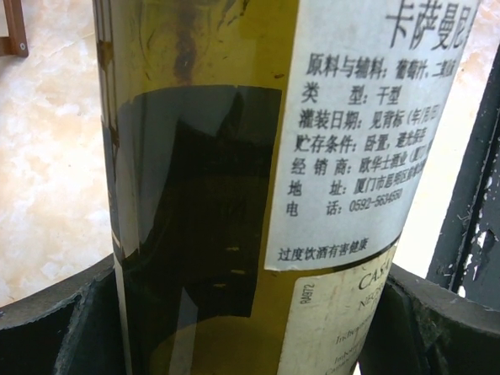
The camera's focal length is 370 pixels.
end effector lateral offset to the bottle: Right 0.5 cm
